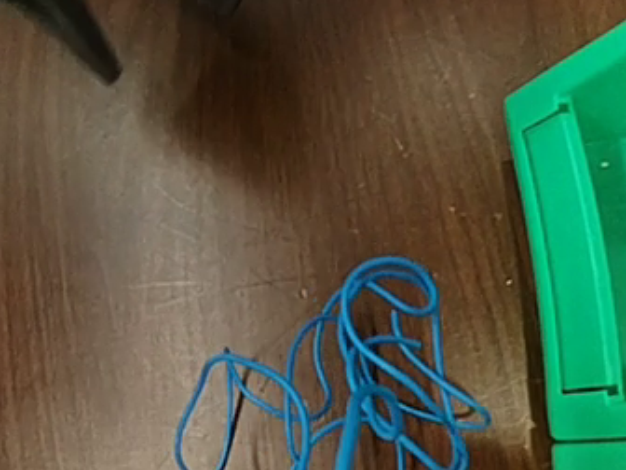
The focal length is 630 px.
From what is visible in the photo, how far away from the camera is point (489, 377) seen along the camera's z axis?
0.223 metres

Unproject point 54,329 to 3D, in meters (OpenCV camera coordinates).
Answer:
(-0.114, 0.043, 0.263)

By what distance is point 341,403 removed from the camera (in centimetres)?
23.2

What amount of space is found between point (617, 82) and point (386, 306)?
0.381ft

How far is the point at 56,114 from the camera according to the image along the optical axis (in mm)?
289

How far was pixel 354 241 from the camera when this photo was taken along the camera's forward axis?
245 mm

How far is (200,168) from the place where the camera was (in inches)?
10.47

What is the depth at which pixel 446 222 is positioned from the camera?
239mm

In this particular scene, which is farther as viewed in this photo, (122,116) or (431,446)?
(122,116)

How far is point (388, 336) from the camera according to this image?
232mm

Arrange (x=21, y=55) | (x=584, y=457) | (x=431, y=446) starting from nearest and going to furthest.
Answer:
(x=584, y=457)
(x=431, y=446)
(x=21, y=55)

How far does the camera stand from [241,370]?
243 mm

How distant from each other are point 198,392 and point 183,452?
2.5 centimetres

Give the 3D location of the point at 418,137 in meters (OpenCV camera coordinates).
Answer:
(0.042, -0.039, 0.249)

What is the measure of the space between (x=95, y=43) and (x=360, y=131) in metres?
0.112

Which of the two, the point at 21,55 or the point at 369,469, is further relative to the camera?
the point at 21,55
